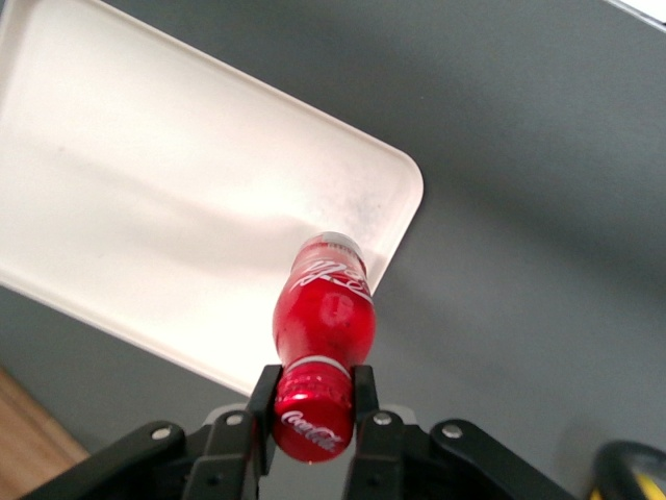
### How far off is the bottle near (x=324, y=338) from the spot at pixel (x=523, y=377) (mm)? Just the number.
324

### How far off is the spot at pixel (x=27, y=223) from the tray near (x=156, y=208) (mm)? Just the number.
122

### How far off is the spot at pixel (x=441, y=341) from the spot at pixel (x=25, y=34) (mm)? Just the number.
456

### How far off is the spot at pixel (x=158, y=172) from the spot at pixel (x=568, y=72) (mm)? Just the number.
371

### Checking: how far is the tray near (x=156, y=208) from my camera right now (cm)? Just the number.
36.4

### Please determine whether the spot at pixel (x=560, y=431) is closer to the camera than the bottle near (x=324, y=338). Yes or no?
no

